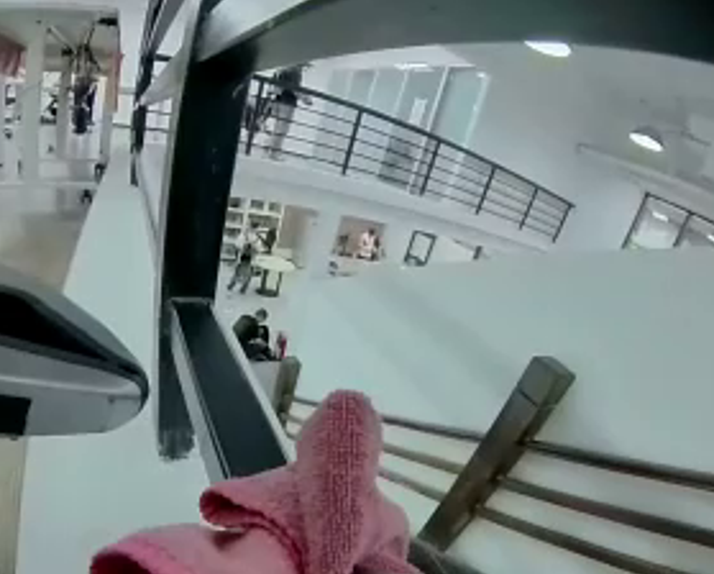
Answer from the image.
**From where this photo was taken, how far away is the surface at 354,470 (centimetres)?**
9 centimetres

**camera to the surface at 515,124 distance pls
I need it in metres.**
5.44 metres

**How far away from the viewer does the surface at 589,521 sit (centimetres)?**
105 centimetres

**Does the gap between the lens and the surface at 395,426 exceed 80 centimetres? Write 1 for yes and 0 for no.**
1

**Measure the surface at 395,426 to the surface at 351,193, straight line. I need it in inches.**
121 inches

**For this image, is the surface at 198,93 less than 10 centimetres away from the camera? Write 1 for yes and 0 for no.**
0

